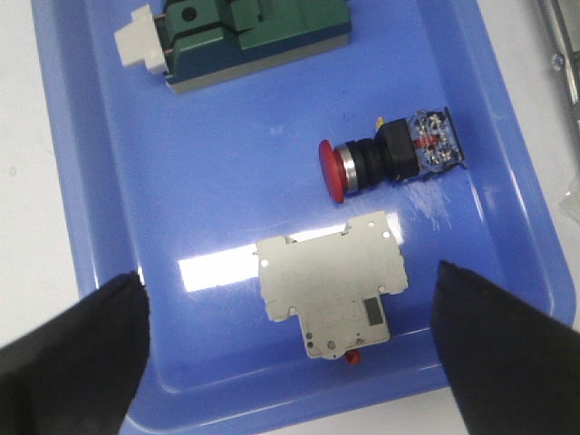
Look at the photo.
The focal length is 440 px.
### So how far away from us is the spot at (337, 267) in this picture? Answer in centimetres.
Approximately 23.9 centimetres.

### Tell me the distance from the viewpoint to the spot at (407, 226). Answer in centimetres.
The depth is 27.8 centimetres.

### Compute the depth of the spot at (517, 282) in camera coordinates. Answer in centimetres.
25.7 centimetres or so.

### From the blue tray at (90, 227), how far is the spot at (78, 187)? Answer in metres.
That's roughly 0.026 metres.

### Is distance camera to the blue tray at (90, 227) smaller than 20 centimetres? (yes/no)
No.

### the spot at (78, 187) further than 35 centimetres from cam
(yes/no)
No.

